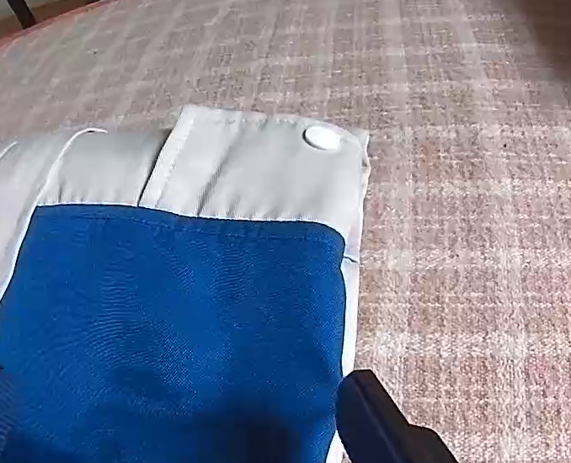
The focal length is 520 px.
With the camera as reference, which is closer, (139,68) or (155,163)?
(155,163)

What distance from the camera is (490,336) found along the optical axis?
0.640 ft

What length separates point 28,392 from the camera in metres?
0.164

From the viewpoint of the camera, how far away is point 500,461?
16.3 centimetres

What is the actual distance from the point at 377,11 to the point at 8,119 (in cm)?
32.4

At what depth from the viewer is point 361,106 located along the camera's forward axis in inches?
11.65

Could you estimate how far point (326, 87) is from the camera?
314 millimetres

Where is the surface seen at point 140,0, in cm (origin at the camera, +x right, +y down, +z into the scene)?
(-14.3, -24.4, 49.0)

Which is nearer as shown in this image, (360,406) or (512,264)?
(360,406)

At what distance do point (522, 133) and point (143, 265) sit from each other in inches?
8.17

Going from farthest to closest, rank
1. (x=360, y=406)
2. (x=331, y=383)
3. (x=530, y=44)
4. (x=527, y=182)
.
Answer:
(x=530, y=44)
(x=527, y=182)
(x=331, y=383)
(x=360, y=406)

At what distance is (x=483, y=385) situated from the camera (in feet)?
0.601

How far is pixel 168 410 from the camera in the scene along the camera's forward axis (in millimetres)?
156

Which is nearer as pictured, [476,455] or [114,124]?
[476,455]

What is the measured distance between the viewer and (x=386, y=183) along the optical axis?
25.6cm

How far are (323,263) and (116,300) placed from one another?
7.6cm

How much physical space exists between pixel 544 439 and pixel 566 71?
0.223m

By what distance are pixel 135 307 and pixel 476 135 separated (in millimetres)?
195

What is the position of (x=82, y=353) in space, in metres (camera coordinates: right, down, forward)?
(-0.071, 0.044, 0.172)

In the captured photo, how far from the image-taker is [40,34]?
519 mm

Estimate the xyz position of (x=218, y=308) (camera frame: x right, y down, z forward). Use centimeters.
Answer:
(-2.2, 2.6, 17.3)

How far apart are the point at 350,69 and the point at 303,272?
0.628 feet

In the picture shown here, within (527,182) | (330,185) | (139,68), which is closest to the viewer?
(330,185)
